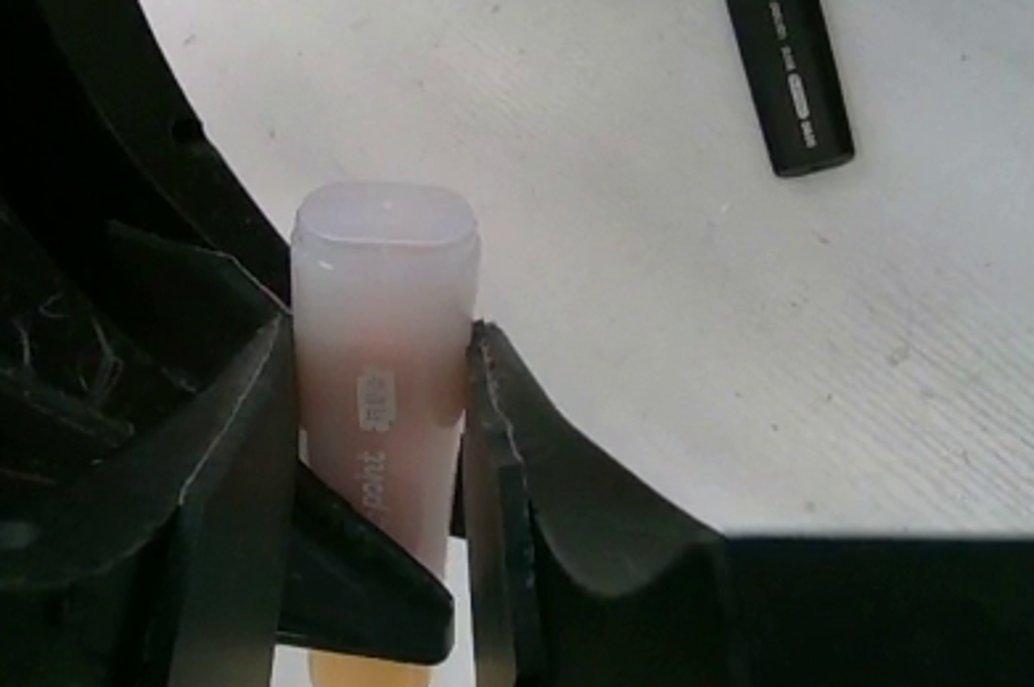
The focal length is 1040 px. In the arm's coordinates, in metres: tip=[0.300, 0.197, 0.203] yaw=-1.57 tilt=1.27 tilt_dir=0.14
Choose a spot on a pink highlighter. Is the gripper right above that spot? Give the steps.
Pink highlighter: at (384, 252)
Spot straight below the gripper: (385, 350)
Offset right in the picture ≈ 0.011 m
Offset up in the picture ≈ 0.006 m
Picture right, in the arm's axes = (cos(yaw), sin(yaw)) = (cos(-1.57), sin(-1.57)) = (0.001, -1.000)
Picture up, in the arm's axes = (-sin(yaw), cos(yaw)) = (1.000, 0.001)
Move = offset right × picture right + offset up × picture up = 0.011 × (0.001, -1.000) + 0.006 × (1.000, 0.001) = (0.006, -0.011) m
Goal = tip + move = (0.300, 0.197) + (0.006, -0.011) = (0.306, 0.186) m
Distance to move = √(0.006² + (-0.011)²) = 0.013 m
Lined up (within 0.02 m)? 0.013 < 0.02, so yes
